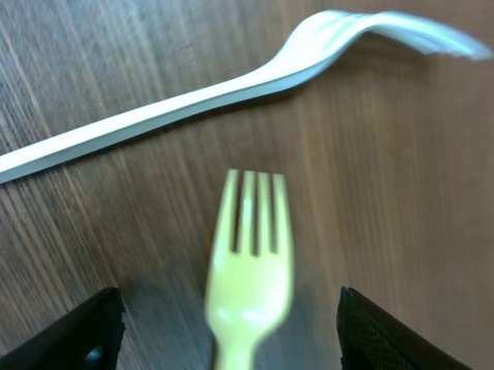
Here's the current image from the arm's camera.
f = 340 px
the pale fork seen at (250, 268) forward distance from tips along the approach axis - 11mm
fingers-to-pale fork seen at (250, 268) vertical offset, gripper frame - 4mm up
